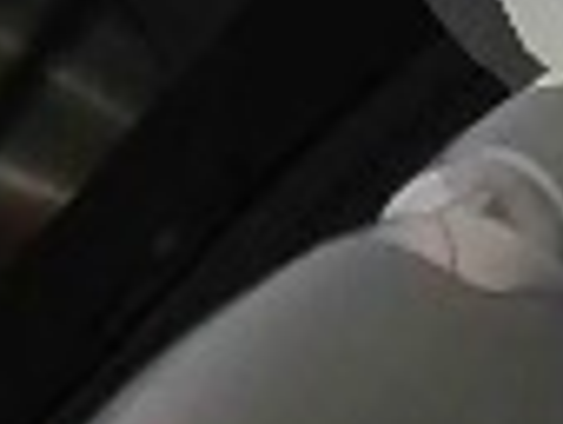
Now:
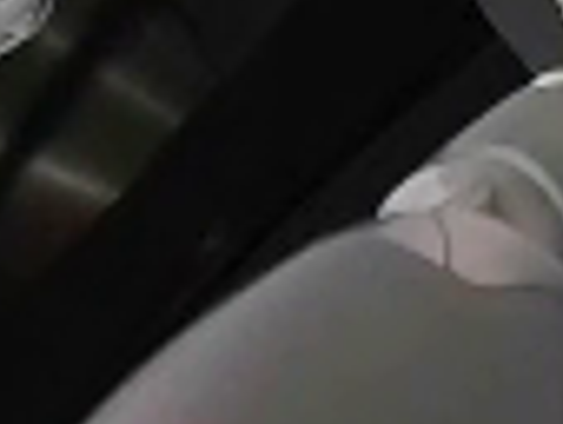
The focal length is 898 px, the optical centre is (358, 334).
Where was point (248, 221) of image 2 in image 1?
[198, 218]
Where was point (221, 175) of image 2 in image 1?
[171, 172]
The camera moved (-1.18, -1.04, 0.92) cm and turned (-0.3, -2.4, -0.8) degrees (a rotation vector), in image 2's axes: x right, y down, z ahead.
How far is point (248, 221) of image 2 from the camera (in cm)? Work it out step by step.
In image 1: (198, 218)
Lens distortion: too large to triangulate
Depth ≈ 94.3 cm
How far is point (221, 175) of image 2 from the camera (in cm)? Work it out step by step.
In image 1: (171, 172)
Lens distortion: too large to triangulate
Depth ≈ 91.4 cm
